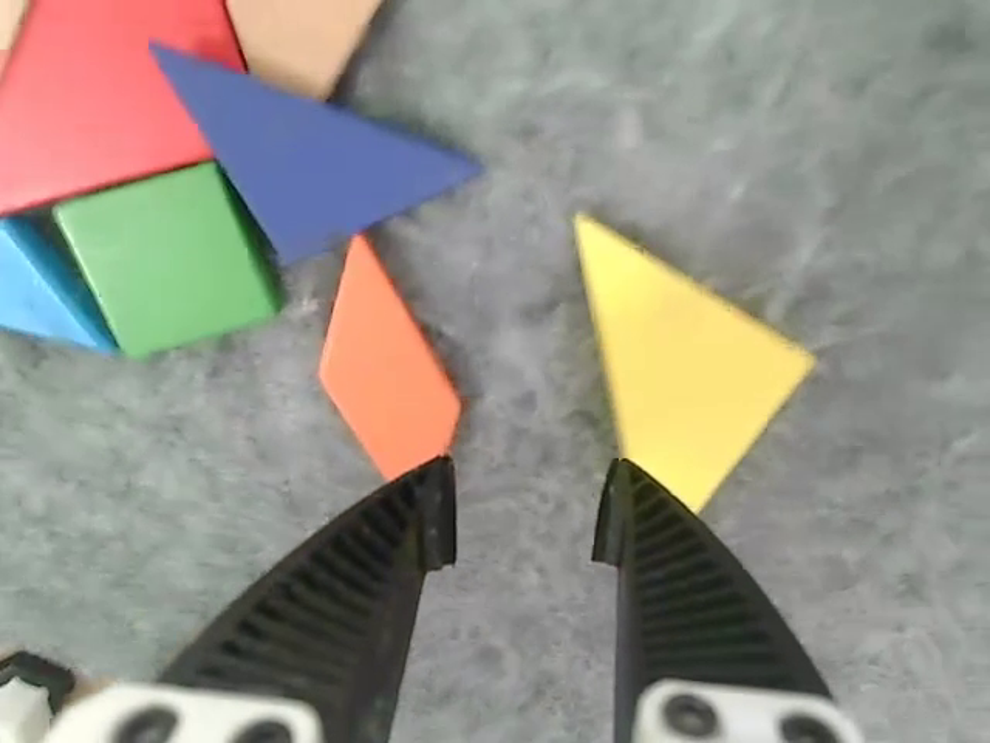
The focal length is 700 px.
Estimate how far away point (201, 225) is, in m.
0.150
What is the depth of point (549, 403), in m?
0.180
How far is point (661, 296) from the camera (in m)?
0.165
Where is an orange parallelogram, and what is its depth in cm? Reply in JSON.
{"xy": [387, 381], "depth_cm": 16.5}
